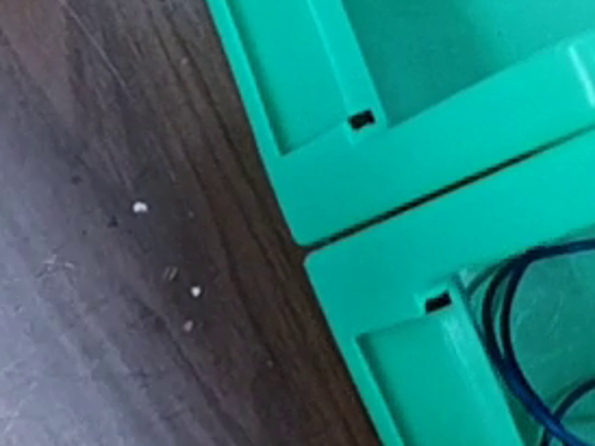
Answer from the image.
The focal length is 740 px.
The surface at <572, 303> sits 15 cm from the camera.
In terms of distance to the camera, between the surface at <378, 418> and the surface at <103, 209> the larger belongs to the surface at <103, 209>.
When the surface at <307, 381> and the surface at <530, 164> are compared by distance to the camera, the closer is the surface at <530, 164>.
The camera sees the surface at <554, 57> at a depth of 8 cm.
